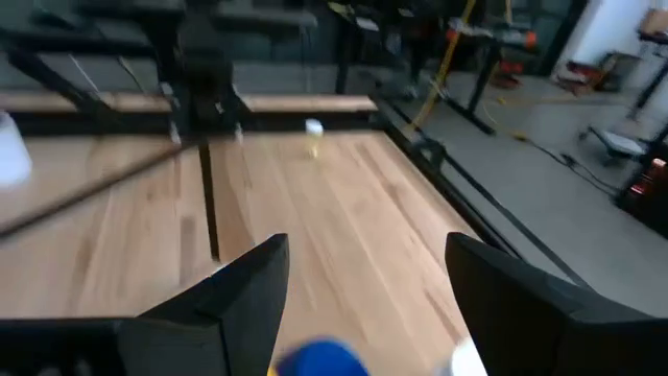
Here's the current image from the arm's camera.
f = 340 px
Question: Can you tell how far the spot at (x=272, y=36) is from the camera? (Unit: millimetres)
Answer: about 882 mm

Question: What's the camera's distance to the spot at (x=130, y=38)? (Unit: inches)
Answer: about 32.0 in

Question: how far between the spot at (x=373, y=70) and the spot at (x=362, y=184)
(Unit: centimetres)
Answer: about 324.4 cm

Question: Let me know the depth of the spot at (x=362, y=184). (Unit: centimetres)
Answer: about 55.8 cm

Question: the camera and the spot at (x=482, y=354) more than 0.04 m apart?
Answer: yes

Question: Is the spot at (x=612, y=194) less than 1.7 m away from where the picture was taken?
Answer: no

